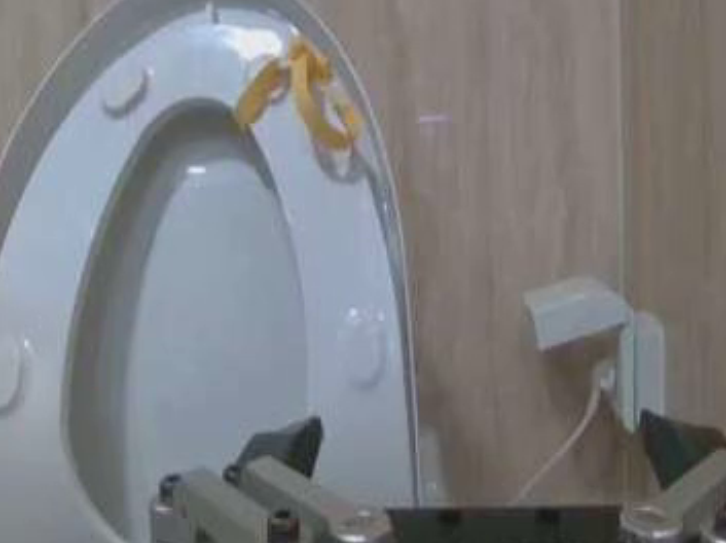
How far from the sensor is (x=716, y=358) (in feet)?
2.002

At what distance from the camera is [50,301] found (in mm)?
608

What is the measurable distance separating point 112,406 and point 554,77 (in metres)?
0.617

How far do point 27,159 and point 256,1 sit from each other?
228mm

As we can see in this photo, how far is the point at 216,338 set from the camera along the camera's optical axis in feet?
2.128

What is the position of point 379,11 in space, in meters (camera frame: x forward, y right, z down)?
(0.893, 0.023, -0.264)

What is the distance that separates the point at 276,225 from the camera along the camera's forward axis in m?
0.646

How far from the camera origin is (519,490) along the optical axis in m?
0.919

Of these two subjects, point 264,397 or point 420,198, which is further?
point 420,198

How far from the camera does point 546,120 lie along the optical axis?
0.892 m

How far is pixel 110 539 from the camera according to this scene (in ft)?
1.912

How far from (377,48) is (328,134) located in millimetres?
357

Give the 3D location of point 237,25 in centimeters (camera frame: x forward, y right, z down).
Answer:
(63.9, -11.5, -17.4)

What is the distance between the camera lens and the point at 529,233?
0.909m

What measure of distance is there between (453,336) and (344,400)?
0.395 meters

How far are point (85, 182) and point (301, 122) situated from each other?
194mm

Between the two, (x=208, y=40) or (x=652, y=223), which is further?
(x=652, y=223)

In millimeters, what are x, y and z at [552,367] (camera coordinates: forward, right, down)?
(918, 267, 101)

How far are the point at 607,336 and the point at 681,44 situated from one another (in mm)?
283

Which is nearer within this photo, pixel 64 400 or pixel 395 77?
pixel 64 400

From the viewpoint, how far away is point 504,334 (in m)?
0.921
